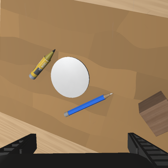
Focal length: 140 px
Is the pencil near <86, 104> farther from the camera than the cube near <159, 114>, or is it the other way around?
pencil

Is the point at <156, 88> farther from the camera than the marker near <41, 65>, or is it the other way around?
marker near <41, 65>

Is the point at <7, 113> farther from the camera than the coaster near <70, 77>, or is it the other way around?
point at <7, 113>

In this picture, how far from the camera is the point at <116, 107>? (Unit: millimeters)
276

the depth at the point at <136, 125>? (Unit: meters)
0.270

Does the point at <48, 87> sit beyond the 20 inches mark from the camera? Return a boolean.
False

